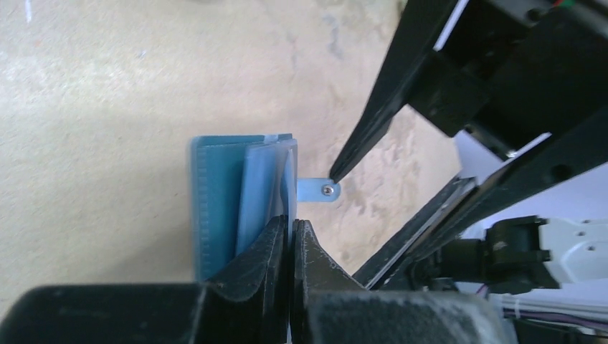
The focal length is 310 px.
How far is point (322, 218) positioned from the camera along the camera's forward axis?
312 millimetres

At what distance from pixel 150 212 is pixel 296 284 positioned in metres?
0.155

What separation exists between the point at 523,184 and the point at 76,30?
254 millimetres

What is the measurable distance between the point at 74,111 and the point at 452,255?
46.2 centimetres

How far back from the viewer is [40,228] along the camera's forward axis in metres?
0.155

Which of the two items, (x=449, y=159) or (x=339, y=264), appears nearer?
(x=339, y=264)

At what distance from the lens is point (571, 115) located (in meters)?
0.135

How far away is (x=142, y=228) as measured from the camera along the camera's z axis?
0.190 metres

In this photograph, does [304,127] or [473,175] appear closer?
[304,127]

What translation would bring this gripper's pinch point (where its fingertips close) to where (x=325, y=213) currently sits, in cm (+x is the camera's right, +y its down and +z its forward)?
(2.5, 1.6, 16.8)

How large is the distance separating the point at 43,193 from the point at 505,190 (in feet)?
0.755

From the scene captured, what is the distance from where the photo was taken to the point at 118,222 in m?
0.181

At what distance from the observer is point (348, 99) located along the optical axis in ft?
1.246

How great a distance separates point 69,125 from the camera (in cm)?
17.1

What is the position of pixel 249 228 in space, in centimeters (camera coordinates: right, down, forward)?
(-2.1, 2.0, 11.4)

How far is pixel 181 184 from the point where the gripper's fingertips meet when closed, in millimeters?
103

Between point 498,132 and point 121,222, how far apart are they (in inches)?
8.99

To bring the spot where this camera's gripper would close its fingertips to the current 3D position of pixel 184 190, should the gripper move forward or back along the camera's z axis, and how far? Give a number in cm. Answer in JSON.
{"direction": "forward", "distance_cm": 6.5}

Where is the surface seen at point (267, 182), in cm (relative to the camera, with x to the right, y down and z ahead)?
(-1.6, 0.4, 12.2)

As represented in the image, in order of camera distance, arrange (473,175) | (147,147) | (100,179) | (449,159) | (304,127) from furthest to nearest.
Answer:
1. (473,175)
2. (449,159)
3. (304,127)
4. (147,147)
5. (100,179)

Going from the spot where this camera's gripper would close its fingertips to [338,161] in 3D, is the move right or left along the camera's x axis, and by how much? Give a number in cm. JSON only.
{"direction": "right", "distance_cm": 2.6}

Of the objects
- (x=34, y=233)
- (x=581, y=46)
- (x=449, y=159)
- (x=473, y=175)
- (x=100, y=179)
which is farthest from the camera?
(x=473, y=175)

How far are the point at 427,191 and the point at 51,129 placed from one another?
488mm

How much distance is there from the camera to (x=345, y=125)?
0.366 meters

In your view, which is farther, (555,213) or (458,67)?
(555,213)

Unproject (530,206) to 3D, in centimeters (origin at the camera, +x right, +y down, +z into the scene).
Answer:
(46.6, 7.0, 64.2)

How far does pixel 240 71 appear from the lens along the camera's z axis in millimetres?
265
